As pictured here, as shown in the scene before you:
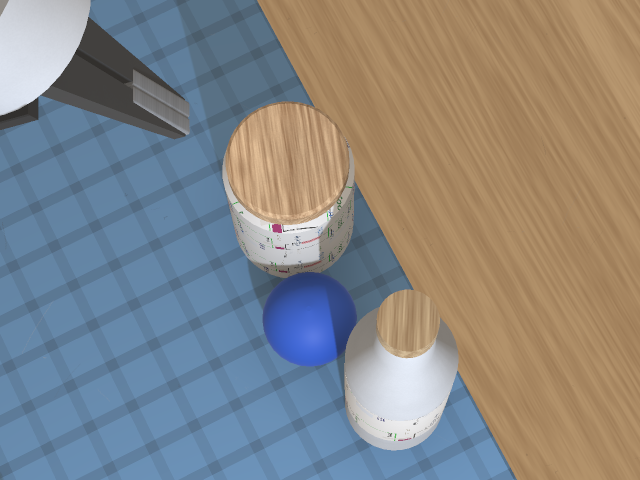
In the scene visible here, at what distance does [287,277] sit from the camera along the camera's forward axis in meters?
0.996

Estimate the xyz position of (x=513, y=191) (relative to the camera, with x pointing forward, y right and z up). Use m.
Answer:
(1.961, 0.228, 0.057)

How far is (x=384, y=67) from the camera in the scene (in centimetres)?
200.4

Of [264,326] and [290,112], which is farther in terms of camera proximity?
[264,326]

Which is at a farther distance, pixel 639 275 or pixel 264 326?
pixel 639 275

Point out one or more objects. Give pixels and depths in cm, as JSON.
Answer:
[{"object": "ball", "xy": [309, 319], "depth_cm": 96.8}]

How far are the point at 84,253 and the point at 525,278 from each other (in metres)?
0.976

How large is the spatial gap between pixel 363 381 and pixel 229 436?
171mm

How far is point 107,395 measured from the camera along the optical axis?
1015mm

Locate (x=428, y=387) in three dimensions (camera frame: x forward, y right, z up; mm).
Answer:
(854, 56, -76)

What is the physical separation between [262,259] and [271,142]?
0.345 feet

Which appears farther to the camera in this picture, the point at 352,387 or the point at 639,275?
the point at 639,275

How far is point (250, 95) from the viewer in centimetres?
106.4

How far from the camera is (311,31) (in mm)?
2017

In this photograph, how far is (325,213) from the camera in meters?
0.923

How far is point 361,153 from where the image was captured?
197.6 cm

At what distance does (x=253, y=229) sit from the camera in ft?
3.075

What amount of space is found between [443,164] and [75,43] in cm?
138.2
